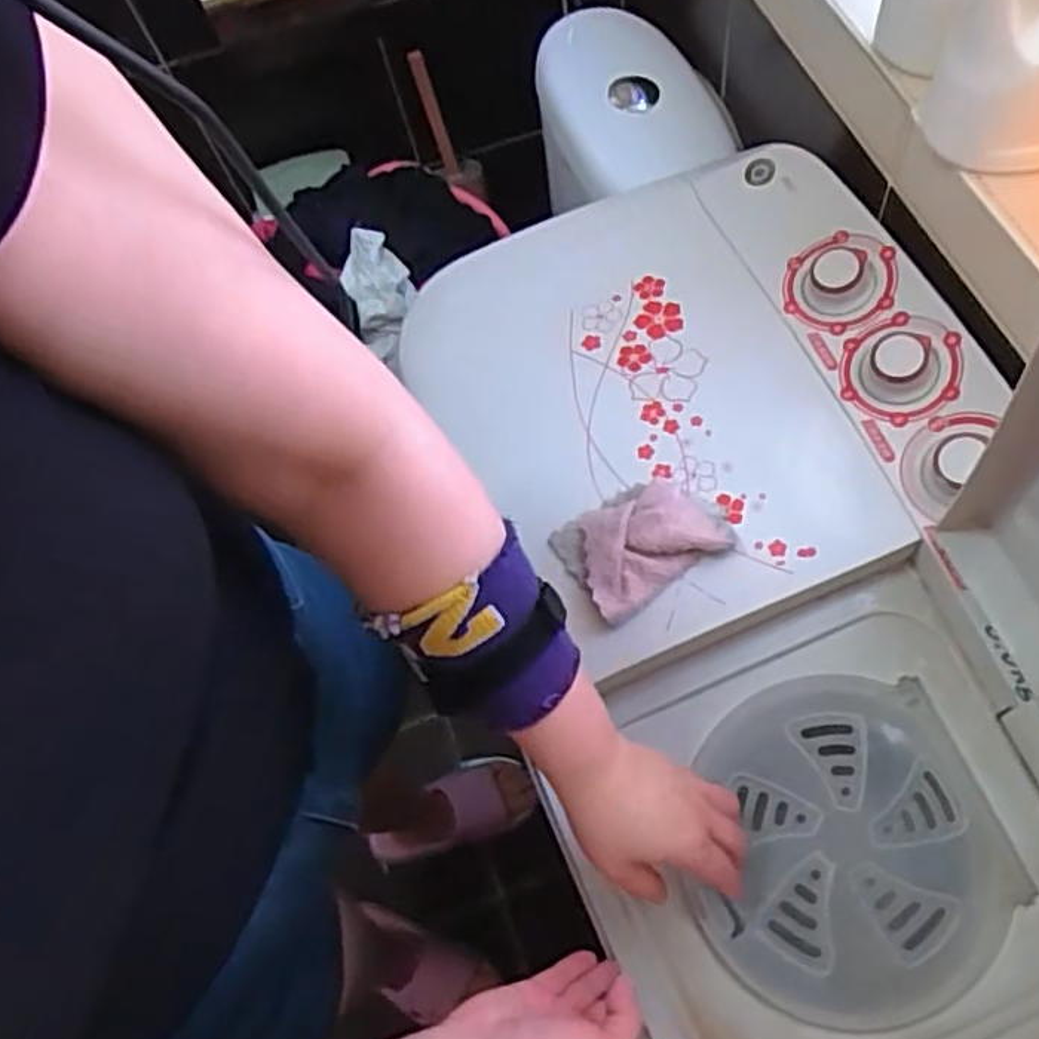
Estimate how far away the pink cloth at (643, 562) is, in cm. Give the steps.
Edges: (579, 587), (704, 503)
Physical span ~ 10.7 cm
Apparent span = sqrt((704 - 579)**2 + (587 - 503)**2) = 151 px
Focal length ~ 870 px
Distance from the camera = focal length * physical span / apparent span = 870 * 10.7 / 151 = 61.6 cm
